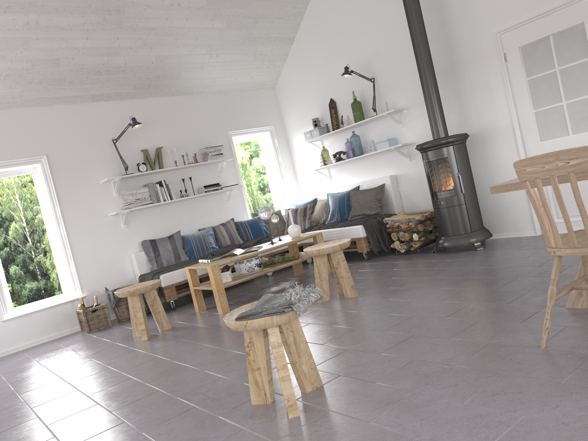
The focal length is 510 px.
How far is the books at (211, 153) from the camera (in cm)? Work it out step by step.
Opposite edges: (201, 154), (222, 151)
Physical size ≈ 28.3 cm
Size in pixels = √((222 − 201)² + (154 − 151)²) = 21 px
Distance from the camera = focal length × physical size / size in pixels = 510 × 28.3 / 21 = 687.3 cm
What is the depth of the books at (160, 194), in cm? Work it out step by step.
Opposite edges: (157, 183), (163, 202)
Physical size ≈ 24.9 cm
Size in pixels = √((163 − 157)² + (202 − 183)²) = 20 px
Distance from the camera = focal length × physical size / size in pixels = 510 × 24.9 / 20 = 635.0 cm
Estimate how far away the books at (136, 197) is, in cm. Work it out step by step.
Opposite edges: (122, 198), (150, 197)
Physical size ≈ 34.7 cm
Size in pixels = √((150 − 122)² + (198 − 197)²) = 28 px
Distance from the camera = focal length × physical size / size in pixels = 510 × 34.7 / 28 = 632.0 cm
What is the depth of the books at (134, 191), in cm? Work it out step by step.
Opposite edges: (122, 195), (148, 189)
Physical size ≈ 32.8 cm
Size in pixels = √((148 − 122)² + (195 − 189)²) = 27 px
Distance from the camera = focal length × physical size / size in pixels = 510 × 32.8 / 27 = 619.6 cm
